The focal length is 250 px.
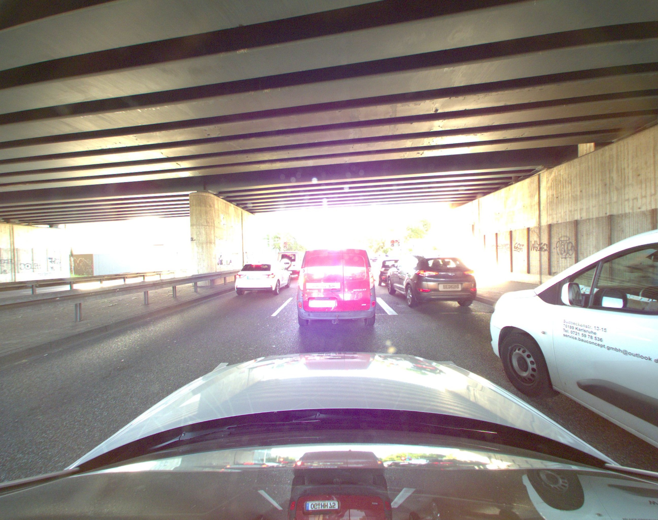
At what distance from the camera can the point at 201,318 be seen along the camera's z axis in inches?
253

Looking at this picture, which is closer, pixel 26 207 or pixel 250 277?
pixel 250 277

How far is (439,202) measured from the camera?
17.9 metres

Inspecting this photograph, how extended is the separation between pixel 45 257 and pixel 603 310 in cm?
3425

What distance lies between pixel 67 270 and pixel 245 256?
2064 centimetres

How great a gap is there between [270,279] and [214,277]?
2987 millimetres

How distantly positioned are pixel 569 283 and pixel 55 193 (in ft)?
75.4

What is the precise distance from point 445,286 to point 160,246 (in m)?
75.5

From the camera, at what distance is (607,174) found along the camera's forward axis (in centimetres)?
765

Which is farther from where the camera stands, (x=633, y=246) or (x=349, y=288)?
(x=349, y=288)

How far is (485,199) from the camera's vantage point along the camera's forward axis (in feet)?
45.5

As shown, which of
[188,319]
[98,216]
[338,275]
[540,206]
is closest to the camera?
[338,275]

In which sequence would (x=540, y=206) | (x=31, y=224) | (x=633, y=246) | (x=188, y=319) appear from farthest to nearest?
(x=31, y=224), (x=540, y=206), (x=188, y=319), (x=633, y=246)

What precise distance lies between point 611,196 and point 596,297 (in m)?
8.64

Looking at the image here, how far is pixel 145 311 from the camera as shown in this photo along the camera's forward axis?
258 inches

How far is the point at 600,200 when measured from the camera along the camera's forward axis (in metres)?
7.84

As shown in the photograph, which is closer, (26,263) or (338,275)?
(338,275)

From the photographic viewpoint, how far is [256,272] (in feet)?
32.6

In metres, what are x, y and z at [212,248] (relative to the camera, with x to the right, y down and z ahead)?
(-6.28, -0.49, 12.75)

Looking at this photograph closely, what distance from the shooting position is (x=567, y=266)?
2304 millimetres

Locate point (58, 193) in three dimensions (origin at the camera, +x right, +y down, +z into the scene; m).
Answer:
(-16.35, -3.82, 14.64)

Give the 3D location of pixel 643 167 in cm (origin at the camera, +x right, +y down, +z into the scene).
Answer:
(849, -245, 674)

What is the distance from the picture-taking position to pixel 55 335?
4.56 m
